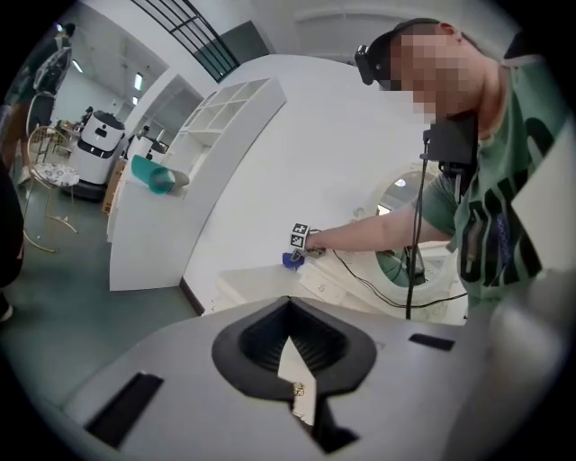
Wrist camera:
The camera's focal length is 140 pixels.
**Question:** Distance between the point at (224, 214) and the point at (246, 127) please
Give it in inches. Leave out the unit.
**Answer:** 25.9

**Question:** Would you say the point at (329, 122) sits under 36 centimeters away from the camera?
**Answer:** no

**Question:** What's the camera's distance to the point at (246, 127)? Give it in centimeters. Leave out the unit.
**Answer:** 83.2

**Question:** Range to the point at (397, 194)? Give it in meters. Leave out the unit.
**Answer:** 0.568

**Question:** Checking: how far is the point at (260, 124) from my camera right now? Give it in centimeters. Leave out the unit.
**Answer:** 90.6

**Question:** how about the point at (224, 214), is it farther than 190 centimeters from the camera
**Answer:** no

